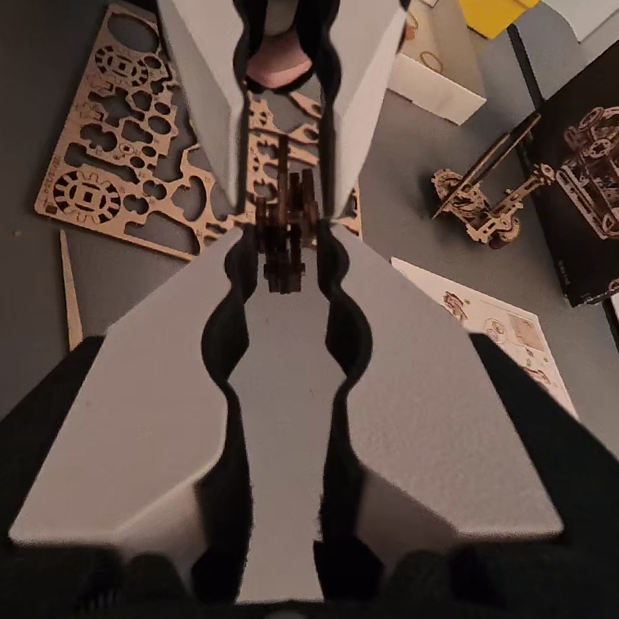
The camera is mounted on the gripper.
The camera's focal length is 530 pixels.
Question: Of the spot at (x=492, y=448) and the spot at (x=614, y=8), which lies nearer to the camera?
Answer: the spot at (x=492, y=448)

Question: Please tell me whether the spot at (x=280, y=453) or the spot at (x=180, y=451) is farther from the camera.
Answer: the spot at (x=280, y=453)

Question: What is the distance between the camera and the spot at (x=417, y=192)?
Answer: 40.4 cm

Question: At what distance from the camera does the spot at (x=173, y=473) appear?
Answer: 7.2 cm

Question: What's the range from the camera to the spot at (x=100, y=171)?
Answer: 25.8 cm

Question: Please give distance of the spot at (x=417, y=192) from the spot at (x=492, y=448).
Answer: 35.1 cm

